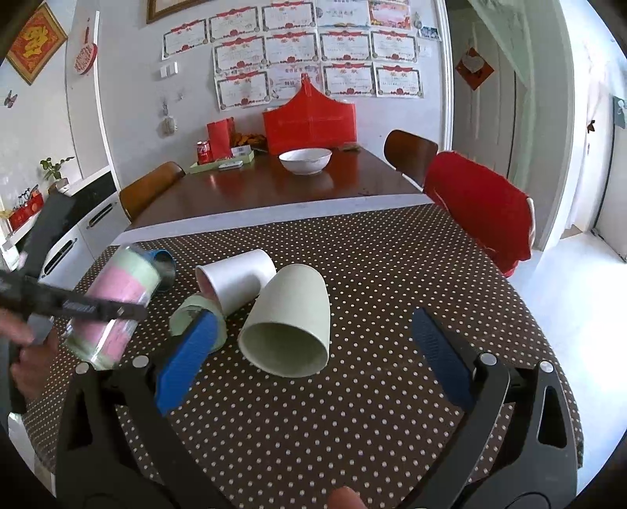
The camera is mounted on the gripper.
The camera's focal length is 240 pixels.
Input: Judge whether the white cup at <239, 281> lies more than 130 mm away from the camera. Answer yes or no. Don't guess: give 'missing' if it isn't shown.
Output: yes
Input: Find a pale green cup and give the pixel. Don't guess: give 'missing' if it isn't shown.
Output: <290, 321>
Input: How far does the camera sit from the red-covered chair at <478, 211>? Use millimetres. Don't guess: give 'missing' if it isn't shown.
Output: 508
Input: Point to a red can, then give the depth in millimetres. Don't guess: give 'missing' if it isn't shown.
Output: <203, 151>, 1042 mm
